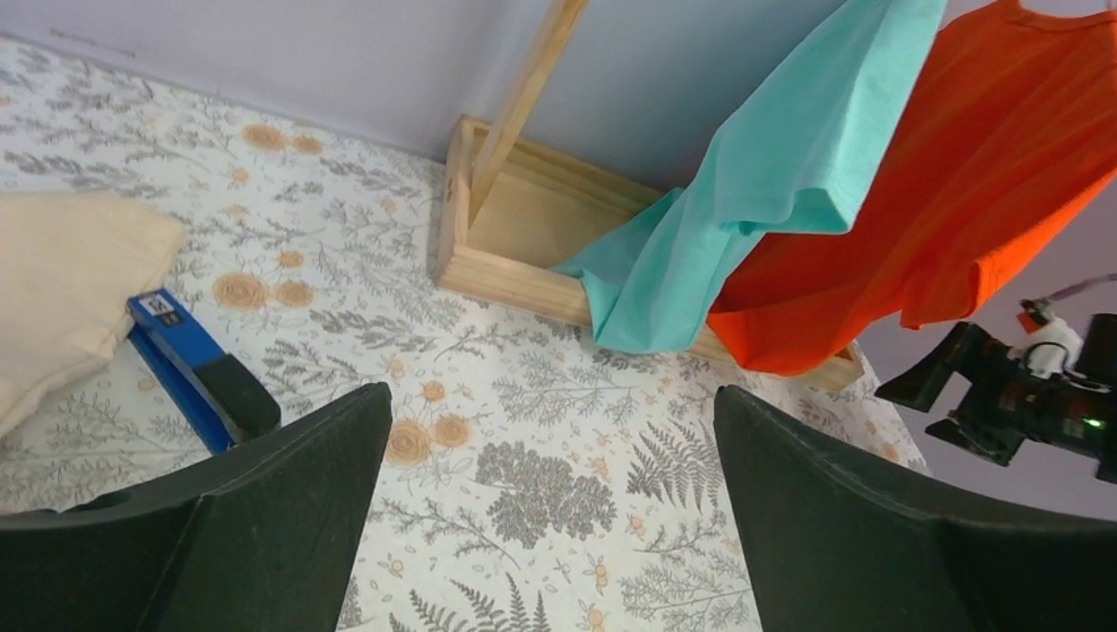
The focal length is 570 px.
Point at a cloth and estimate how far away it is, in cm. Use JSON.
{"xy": [797, 148], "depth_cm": 34.9}
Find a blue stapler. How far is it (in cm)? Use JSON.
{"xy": [227, 404], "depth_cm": 33.9}
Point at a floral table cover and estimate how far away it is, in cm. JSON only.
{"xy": [556, 420], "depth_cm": 52.5}
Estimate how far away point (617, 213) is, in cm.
77.3
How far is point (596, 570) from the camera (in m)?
0.45
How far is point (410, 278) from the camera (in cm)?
54.6
